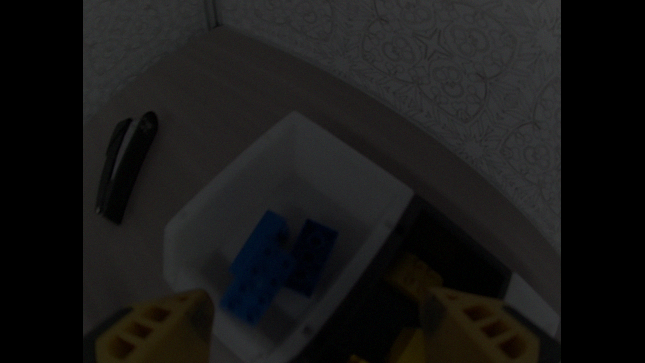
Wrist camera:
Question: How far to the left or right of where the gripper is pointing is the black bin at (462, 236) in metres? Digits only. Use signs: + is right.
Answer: +0.108

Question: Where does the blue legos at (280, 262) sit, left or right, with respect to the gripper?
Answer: left

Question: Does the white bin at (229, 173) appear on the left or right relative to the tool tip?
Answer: left

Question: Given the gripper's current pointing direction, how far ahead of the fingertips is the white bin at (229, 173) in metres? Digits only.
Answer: 0.102

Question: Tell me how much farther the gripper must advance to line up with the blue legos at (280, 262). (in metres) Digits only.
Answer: 0.084

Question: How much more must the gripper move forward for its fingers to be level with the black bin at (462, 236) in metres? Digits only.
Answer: 0.071

